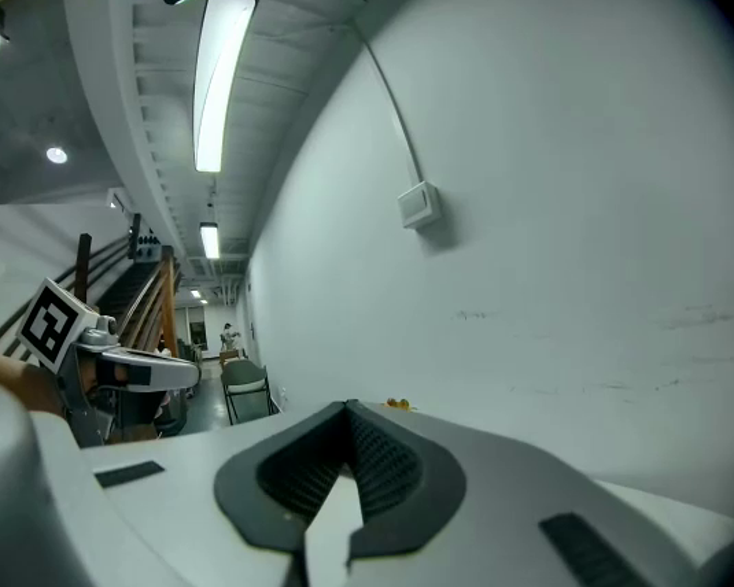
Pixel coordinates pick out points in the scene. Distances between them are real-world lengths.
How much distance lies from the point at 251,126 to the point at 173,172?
0.85 meters

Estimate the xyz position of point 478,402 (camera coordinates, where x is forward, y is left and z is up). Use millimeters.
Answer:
(397, -246, -233)

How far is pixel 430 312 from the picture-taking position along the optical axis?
497 millimetres

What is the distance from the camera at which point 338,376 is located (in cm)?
87.7

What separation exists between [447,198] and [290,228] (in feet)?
3.57

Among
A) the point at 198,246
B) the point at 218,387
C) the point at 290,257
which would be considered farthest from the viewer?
the point at 218,387

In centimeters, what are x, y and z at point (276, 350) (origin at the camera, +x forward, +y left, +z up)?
(179.1, 84.5, -53.6)

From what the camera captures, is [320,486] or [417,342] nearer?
[320,486]

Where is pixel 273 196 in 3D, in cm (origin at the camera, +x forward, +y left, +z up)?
(158.0, 78.0, 83.8)

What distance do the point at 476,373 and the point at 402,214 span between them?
39.7 centimetres

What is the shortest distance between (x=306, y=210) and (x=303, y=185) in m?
0.16

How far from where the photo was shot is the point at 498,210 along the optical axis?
1.167ft

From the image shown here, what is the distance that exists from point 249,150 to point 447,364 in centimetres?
193.7

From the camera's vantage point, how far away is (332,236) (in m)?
0.84

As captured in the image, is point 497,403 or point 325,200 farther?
point 325,200

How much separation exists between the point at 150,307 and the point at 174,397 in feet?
3.29

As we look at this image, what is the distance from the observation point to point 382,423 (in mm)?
82

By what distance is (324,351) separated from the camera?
0.96 m

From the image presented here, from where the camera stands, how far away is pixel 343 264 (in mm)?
784

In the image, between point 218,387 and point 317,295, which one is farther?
point 218,387

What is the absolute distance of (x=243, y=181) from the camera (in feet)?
5.46

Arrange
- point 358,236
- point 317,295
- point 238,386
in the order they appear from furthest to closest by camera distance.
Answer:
point 238,386 → point 317,295 → point 358,236

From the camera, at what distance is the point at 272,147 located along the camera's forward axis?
137.7 centimetres
